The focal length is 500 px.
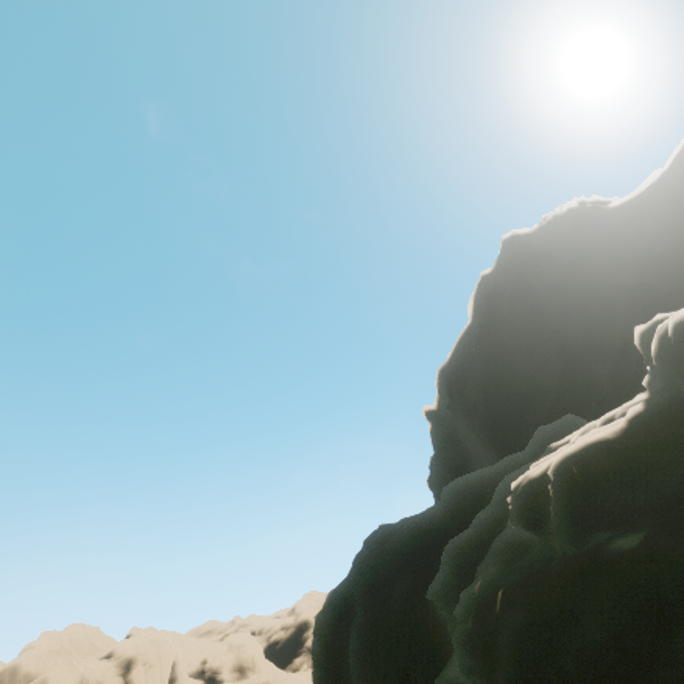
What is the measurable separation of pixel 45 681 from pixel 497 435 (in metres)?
83.0

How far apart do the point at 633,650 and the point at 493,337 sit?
108 feet

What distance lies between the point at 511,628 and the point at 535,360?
101ft

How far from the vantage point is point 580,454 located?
29.9ft

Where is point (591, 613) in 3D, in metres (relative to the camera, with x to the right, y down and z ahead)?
(4.47, 4.84, 8.49)

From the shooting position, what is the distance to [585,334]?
35241mm

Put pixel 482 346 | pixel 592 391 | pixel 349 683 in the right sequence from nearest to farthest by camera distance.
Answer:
pixel 349 683
pixel 592 391
pixel 482 346

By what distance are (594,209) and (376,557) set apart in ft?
105

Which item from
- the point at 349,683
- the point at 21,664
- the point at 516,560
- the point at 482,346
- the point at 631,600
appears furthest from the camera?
the point at 21,664

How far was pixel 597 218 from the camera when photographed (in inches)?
1469

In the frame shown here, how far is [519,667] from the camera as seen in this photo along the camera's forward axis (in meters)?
8.92

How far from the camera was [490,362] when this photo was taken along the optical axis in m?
39.2

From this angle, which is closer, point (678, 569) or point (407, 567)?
point (678, 569)

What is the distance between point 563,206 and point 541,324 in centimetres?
1446

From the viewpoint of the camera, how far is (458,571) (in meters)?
16.1

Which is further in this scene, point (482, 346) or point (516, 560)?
point (482, 346)

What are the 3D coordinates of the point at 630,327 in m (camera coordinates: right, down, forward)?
(21.10, -1.01, 34.32)

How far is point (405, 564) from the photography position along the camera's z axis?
22974 millimetres

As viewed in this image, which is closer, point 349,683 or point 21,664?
point 349,683

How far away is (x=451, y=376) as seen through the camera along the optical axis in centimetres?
4540

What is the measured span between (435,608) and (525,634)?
43.8 feet

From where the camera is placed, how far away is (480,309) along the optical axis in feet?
143

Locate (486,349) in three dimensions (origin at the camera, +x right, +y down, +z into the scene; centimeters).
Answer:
(1196, 65, 3961)
